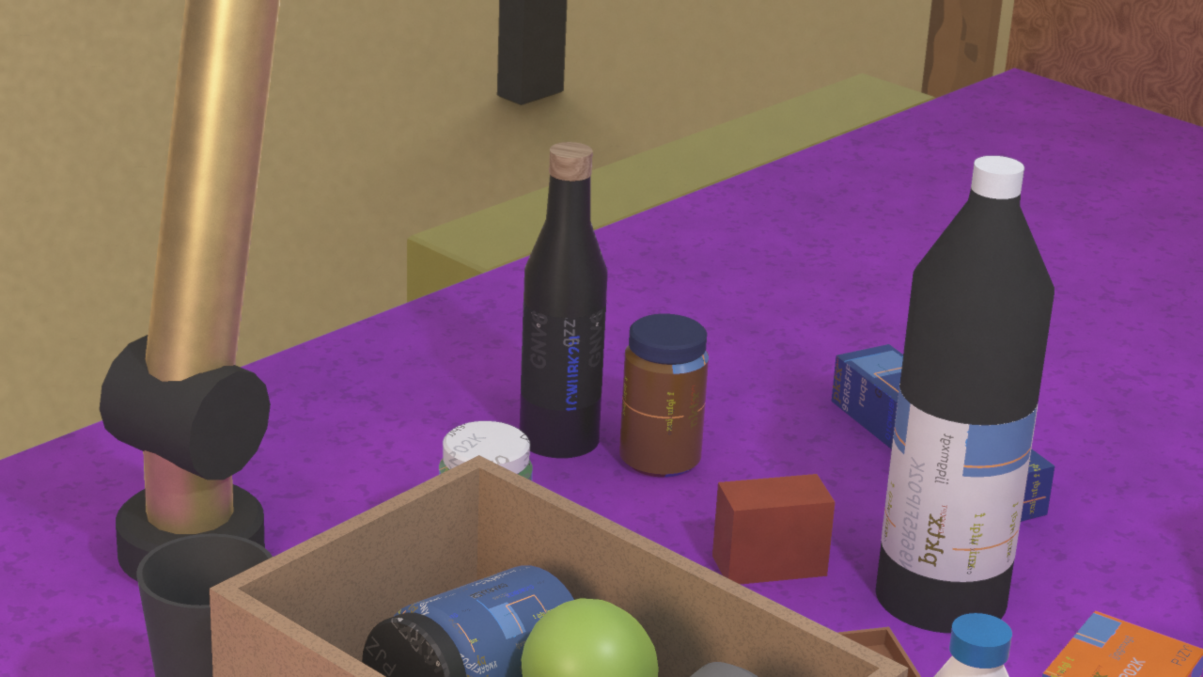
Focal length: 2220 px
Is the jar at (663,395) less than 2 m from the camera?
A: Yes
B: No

A: Yes

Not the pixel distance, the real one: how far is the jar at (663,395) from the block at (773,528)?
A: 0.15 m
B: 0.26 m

A: 0.15 m

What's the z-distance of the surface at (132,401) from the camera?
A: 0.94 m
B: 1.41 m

B: 1.41 m

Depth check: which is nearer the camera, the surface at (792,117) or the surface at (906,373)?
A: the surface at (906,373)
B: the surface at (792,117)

A: the surface at (906,373)

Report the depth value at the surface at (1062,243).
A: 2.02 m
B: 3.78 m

A: 2.02 m

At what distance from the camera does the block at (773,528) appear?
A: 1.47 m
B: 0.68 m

A: 1.47 m

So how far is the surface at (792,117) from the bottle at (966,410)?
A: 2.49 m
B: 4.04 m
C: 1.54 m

C: 1.54 m

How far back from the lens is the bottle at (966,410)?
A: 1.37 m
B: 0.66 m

A: 1.37 m

